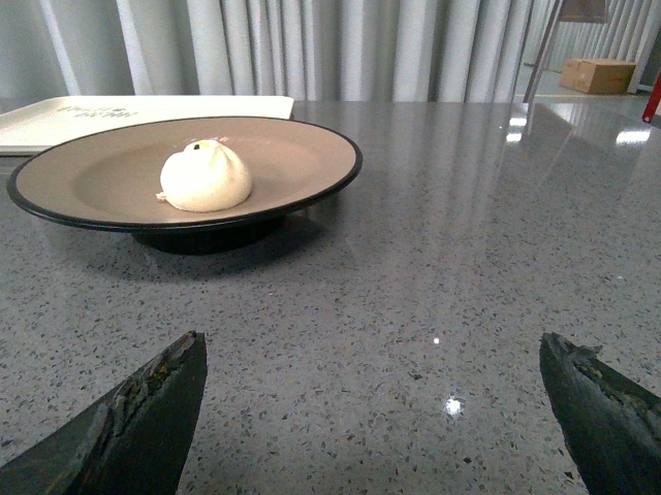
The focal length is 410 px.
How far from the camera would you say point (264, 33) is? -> Along the camera's viewing axis, point (264, 33) is 65.3 centimeters out.
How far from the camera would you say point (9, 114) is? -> Along the camera's viewing axis, point (9, 114) is 53.0 centimeters out.
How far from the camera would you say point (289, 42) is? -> Along the camera's viewing axis, point (289, 42) is 65.7 centimeters out.
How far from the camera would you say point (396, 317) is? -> Along the camera's viewing axis, point (396, 317) is 20.4 centimeters out.
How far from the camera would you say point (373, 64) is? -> Along the camera's viewing axis, point (373, 64) is 68.0 centimeters out.
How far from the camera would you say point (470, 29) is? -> Along the camera's viewing axis, point (470, 29) is 64.4 centimeters out.
